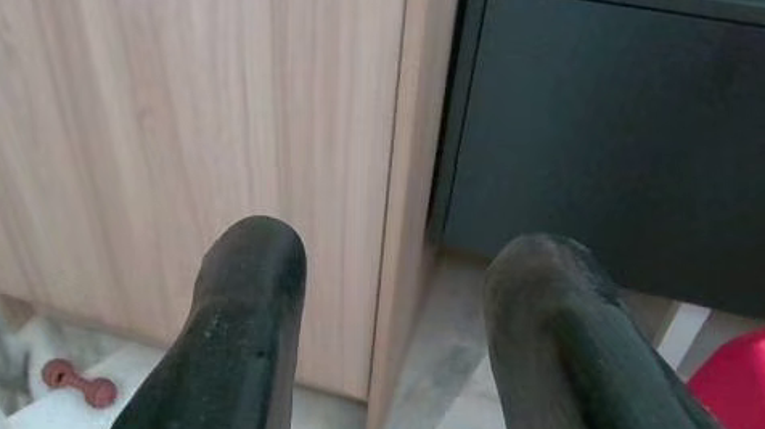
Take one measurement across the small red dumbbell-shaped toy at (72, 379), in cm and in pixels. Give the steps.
Real size ≈ 10.6 cm
Endpoints: (43, 367), (114, 398)
Apparent size = √((114 - 43)² + (398 - 367)²) = 77 px
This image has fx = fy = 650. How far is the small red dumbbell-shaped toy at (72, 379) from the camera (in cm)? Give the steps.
Depth = focal length × real size / apparent size = 650 × 10.6 / 77 = 89.5 cm
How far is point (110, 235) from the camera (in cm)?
72.7
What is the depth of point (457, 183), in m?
0.731
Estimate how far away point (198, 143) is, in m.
0.605
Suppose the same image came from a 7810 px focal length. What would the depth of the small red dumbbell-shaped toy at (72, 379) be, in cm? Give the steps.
Depth = focal length × real size / apparent size = 7810 × 10.6 / 77 = 1075.1 cm
